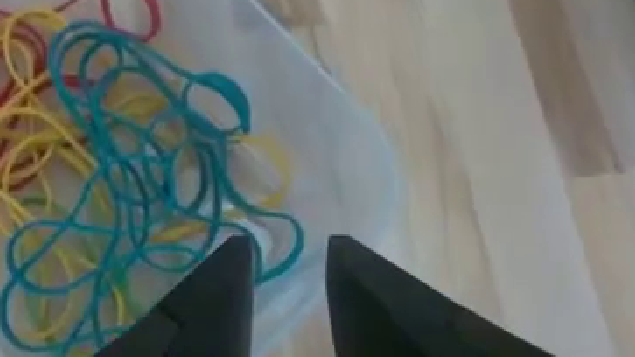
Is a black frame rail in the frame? No
What's the distance from my viewpoint to the bin located at (371, 182) (centimeters)? 24.3cm
